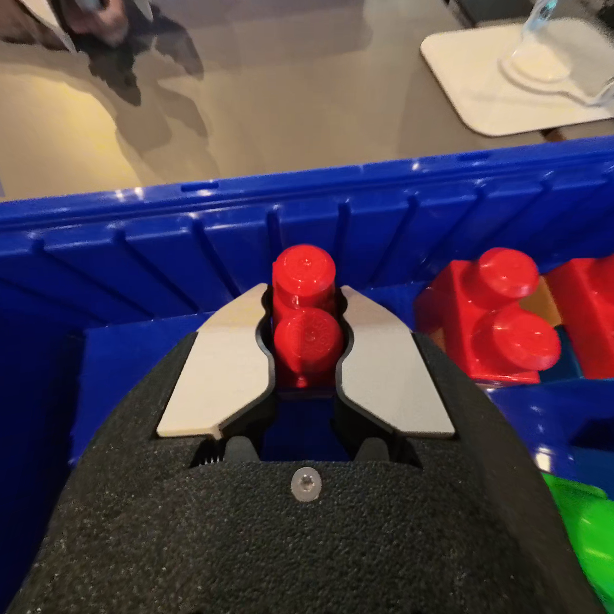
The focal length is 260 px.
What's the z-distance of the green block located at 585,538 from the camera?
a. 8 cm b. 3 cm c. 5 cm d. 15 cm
a.
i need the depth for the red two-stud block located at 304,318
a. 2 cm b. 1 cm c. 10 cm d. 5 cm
c.
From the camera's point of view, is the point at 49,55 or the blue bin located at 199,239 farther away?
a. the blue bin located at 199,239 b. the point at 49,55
b.
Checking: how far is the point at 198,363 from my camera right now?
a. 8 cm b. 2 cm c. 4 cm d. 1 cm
a.
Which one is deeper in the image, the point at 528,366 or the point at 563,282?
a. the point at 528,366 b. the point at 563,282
b.
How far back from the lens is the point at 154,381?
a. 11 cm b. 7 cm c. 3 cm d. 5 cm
b.
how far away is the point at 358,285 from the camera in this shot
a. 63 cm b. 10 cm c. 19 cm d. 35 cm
c.
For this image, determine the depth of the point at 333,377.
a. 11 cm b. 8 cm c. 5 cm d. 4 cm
a.
